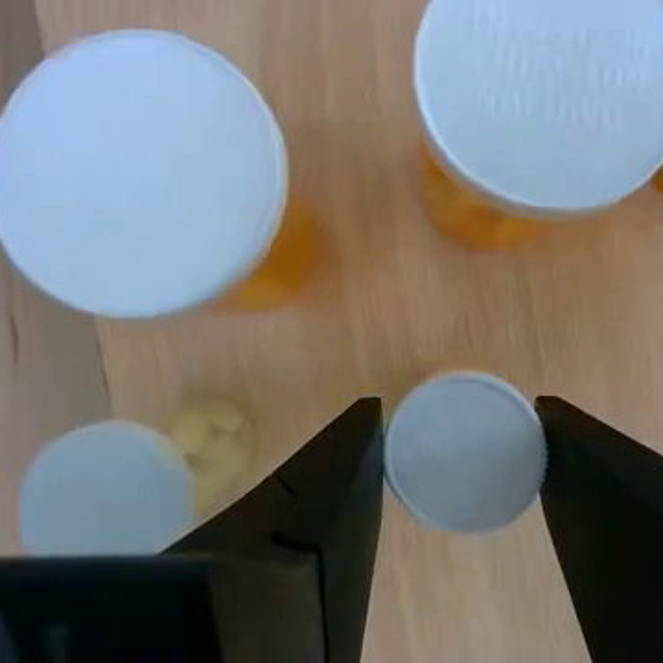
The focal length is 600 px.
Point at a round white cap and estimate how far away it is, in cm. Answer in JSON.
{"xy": [105, 505], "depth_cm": 9.4}
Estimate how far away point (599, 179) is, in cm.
9.4
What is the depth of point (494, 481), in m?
0.097
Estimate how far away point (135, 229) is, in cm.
9.0
